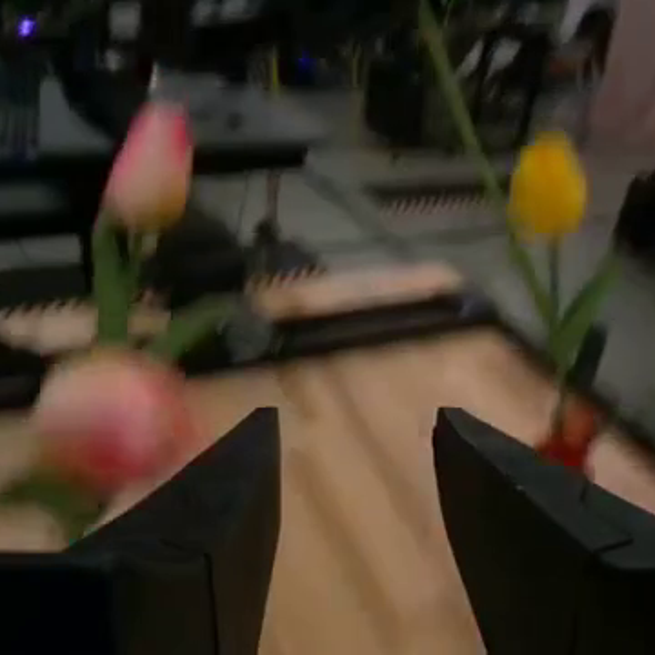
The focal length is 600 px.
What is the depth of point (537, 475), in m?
0.077
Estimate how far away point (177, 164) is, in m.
0.231
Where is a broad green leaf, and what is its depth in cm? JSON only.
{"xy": [579, 317], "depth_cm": 33.5}
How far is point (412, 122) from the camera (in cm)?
459.0
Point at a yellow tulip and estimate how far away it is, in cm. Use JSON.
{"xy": [546, 197], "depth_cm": 28.2}
